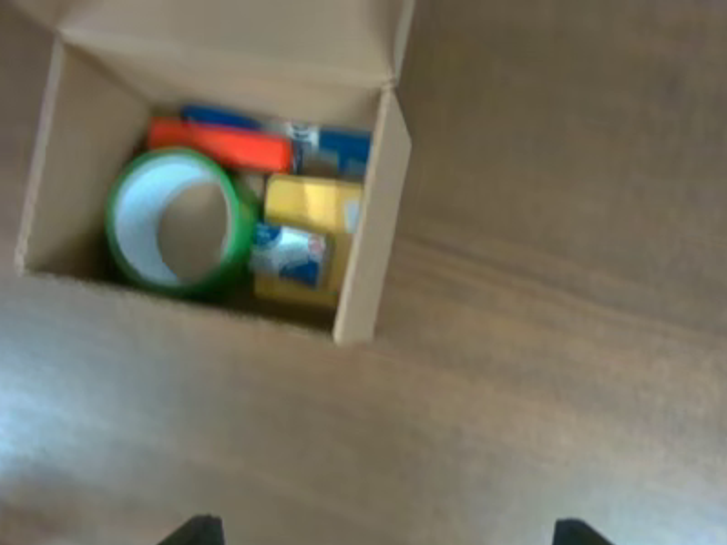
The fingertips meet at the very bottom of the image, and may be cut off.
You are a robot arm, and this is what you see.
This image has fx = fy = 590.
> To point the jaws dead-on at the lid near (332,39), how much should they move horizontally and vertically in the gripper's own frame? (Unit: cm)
left by 3.1 centimeters and up by 8.0 centimeters
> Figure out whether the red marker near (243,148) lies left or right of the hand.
left
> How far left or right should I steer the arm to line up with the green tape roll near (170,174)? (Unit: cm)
left by 14.7 centimeters
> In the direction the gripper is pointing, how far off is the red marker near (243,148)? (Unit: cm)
31.6 centimeters
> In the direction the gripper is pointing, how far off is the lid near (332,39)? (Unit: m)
0.264 meters
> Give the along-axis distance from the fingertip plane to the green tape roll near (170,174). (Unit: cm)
32.3 centimeters
